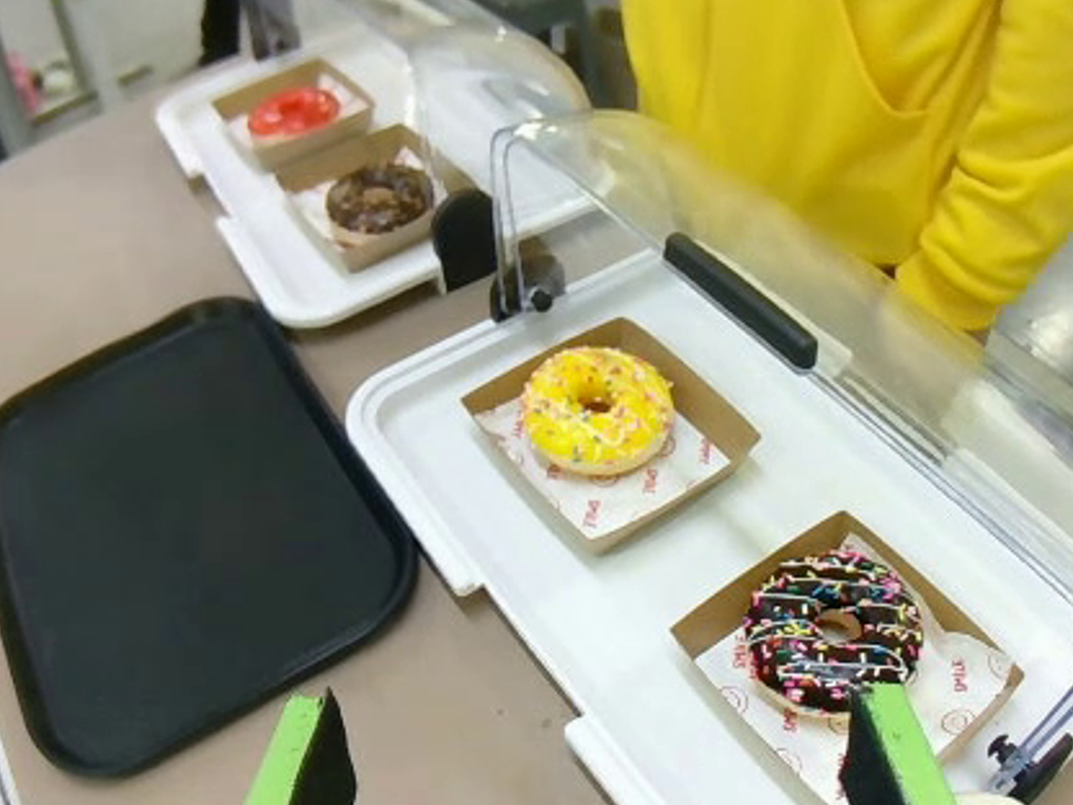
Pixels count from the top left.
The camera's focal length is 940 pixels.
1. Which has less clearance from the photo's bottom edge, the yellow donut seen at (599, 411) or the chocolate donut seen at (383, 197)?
The yellow donut.
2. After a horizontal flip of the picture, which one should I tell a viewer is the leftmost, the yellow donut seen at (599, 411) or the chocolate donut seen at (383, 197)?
The yellow donut.
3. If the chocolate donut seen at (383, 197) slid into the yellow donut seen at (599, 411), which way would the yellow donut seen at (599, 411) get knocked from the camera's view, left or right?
Right.
